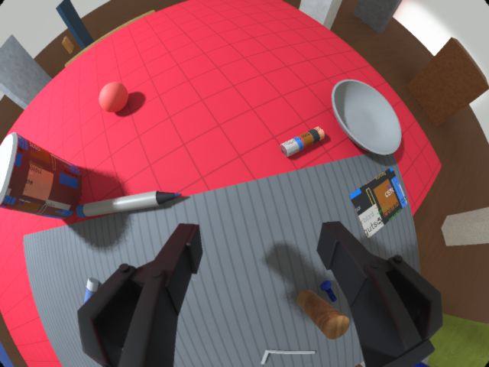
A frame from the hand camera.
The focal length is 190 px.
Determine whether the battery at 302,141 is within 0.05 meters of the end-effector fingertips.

No

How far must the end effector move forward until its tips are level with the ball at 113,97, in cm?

10 centimeters

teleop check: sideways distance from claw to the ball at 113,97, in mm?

Left 164 millimeters

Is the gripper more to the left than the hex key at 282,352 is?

Yes

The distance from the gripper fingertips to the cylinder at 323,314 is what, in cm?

7 centimeters

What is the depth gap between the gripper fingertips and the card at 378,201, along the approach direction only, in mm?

73 millimeters

